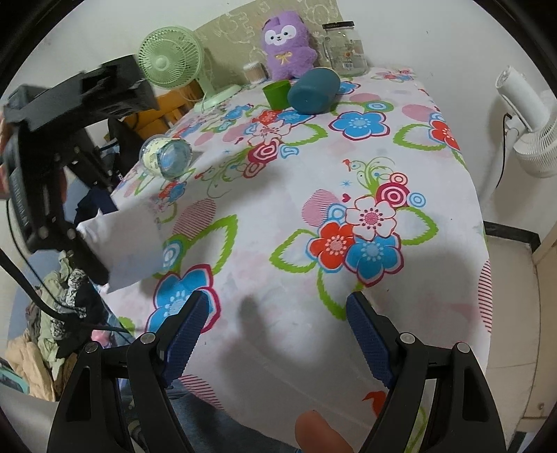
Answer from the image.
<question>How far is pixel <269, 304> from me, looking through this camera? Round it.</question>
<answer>The depth of pixel <269, 304> is 14 cm.</answer>
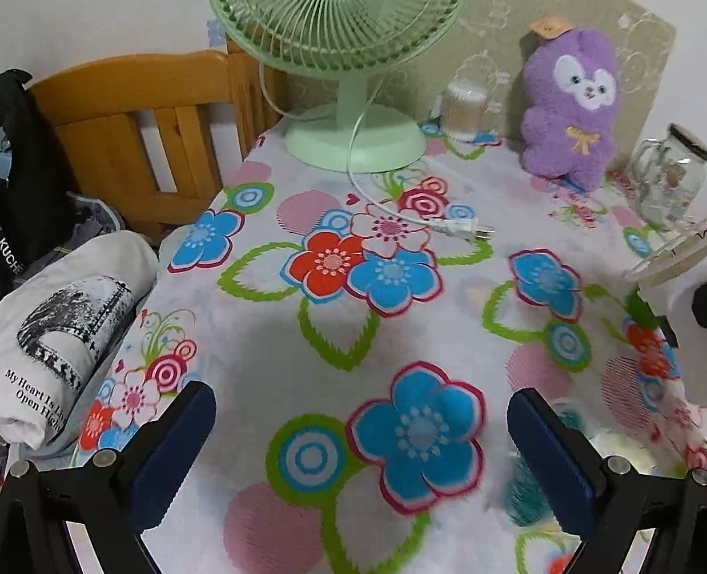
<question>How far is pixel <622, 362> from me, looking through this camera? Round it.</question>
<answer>The depth of pixel <622, 362> is 22 cm.</answer>
